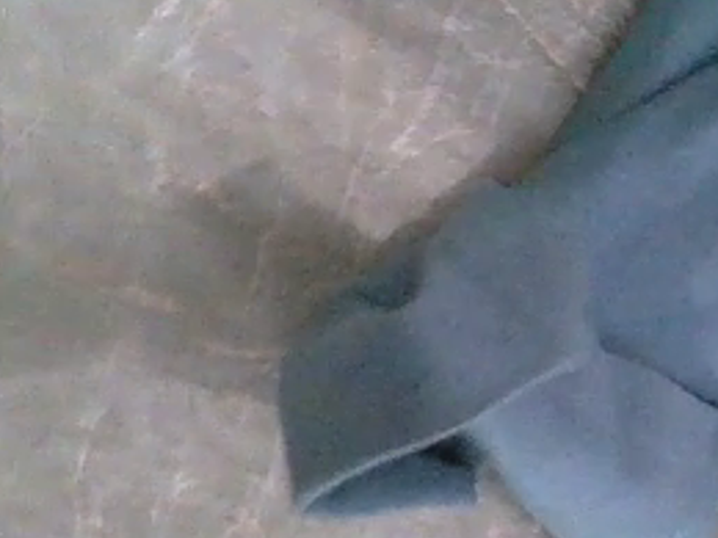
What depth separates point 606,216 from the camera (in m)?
0.261

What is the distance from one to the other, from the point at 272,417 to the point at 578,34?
0.409ft

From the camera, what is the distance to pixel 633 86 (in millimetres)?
277

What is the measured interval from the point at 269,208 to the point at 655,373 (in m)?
0.104

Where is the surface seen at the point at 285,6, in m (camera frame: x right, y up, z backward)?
(-0.015, 0.059, -0.253)

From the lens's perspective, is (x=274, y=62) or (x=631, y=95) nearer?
(x=274, y=62)

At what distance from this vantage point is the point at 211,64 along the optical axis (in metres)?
0.248

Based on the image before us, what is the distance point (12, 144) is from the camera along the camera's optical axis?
0.776ft

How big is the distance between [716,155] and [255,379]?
0.125 metres

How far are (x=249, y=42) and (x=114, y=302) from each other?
65 mm

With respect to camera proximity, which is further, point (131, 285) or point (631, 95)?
point (631, 95)

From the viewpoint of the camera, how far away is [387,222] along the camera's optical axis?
0.267 m

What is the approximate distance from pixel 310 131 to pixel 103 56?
0.047 meters

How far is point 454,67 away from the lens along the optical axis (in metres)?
0.269

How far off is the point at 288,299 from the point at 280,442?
3.5 cm

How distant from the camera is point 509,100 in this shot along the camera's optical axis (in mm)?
275

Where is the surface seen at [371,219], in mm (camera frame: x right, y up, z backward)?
(4, 12, -266)

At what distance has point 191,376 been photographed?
0.255 meters

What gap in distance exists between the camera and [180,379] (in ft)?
0.834

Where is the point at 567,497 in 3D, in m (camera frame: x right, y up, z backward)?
(0.046, -0.051, -0.234)
